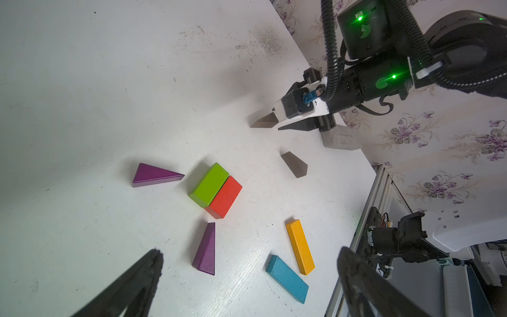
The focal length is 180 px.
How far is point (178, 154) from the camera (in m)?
0.29
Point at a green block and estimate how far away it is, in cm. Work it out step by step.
Location: (205, 192)
Endpoints: (201, 179), (218, 191)
Span in the image = √((218 − 201)² + (191 − 179)²) = 21 px
Actual span ≈ 3.1 cm
Depth = focal length × actual span / span in the image = 180 × 3.1 / 21 = 26.6 cm
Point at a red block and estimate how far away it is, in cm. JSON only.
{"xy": [228, 194], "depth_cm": 28.4}
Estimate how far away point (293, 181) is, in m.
0.41
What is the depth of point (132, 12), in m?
0.32
